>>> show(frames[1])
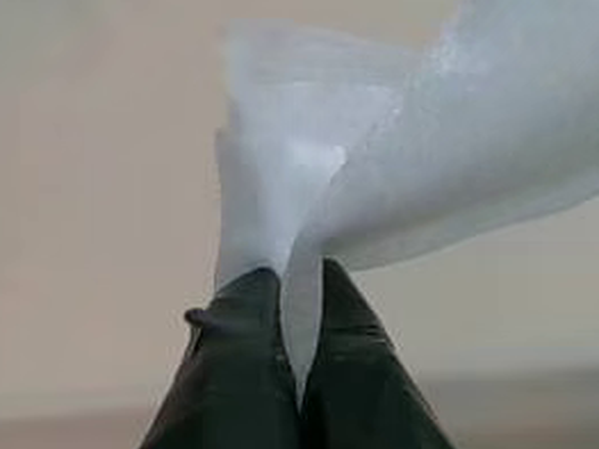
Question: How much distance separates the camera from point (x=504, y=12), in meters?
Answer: approximately 0.087 m

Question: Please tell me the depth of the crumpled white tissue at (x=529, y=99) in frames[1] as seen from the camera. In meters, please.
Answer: approximately 0.087 m

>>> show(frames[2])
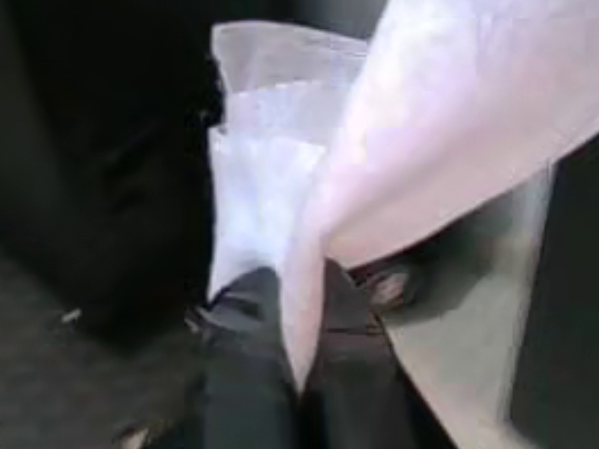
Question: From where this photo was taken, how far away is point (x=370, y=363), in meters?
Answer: approximately 0.077 m

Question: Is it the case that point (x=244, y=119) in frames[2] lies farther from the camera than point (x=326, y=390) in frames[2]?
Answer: yes

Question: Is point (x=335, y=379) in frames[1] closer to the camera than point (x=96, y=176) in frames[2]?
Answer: yes

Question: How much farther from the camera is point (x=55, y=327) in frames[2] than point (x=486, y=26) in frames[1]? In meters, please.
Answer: 0.947 m

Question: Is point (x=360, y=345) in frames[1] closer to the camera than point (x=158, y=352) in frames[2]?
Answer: yes

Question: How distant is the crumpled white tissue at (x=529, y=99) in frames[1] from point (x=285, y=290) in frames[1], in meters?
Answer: approximately 0.029 m

